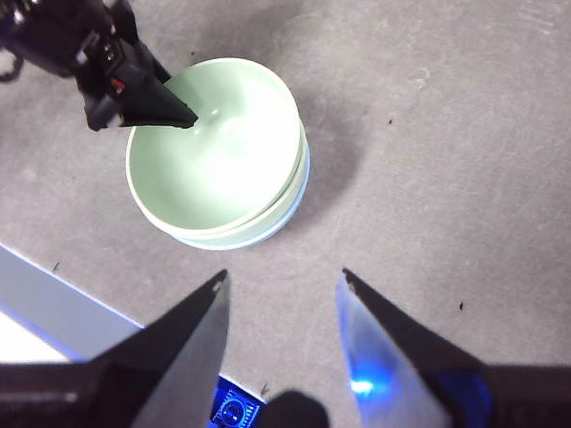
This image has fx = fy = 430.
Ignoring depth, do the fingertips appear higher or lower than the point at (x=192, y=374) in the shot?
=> higher
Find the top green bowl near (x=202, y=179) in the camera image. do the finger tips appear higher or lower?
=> lower
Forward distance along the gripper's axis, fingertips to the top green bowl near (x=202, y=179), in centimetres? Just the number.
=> 23.3
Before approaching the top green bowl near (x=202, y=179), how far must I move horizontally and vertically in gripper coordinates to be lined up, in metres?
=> 0.070 left, 0.046 down
